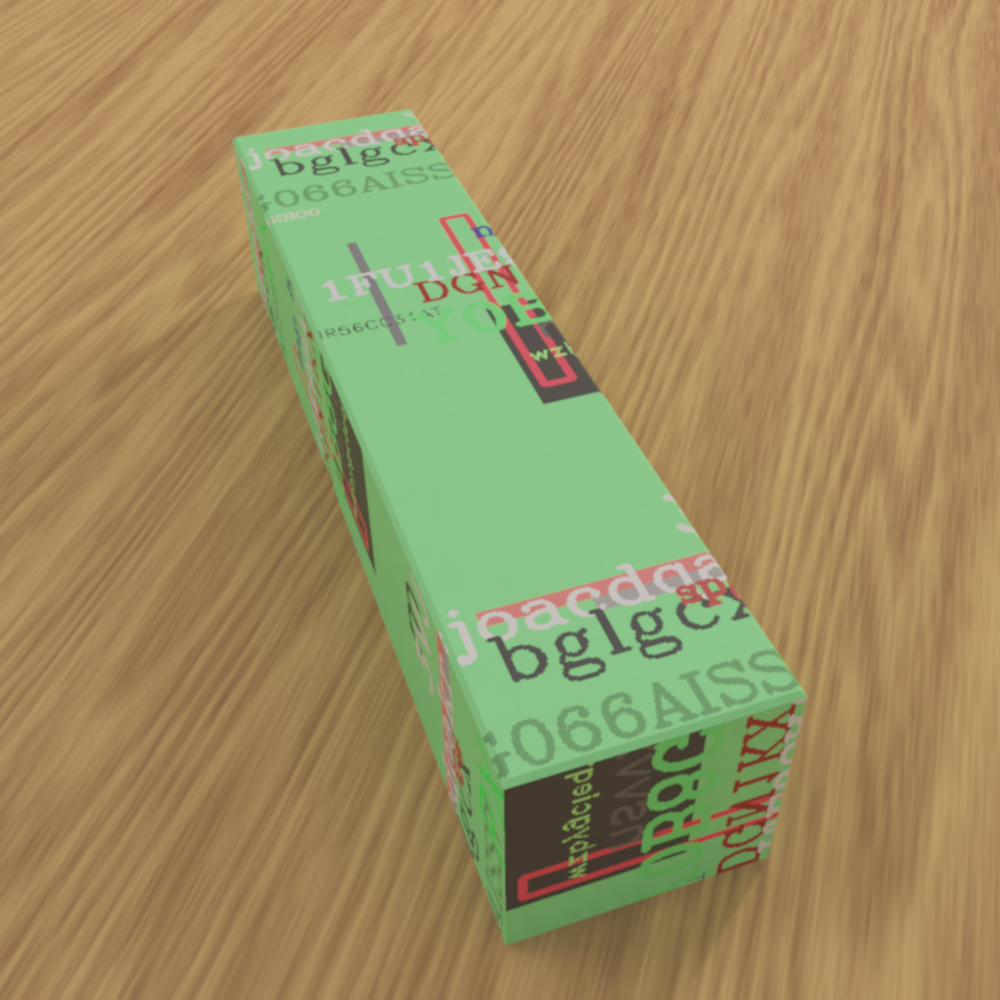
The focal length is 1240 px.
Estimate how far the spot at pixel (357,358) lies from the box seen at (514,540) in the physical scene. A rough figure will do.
A straight line from the box seen at (514,540) to the spot at pixel (357,358) would be 0.05 m long.
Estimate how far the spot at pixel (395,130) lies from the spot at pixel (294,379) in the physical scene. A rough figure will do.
A straight line from the spot at pixel (294,379) to the spot at pixel (395,130) would be 0.06 m long.
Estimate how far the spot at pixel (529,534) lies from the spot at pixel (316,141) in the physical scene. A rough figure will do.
A straight line from the spot at pixel (316,141) to the spot at pixel (529,534) would be 0.13 m long.
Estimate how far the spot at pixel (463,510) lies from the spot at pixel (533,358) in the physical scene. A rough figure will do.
A straight line from the spot at pixel (533,358) to the spot at pixel (463,510) would be 0.04 m long.
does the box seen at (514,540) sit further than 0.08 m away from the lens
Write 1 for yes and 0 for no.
1
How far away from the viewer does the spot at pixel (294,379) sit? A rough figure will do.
The z-distance from the camera to the spot at pixel (294,379) is 0.27 m.
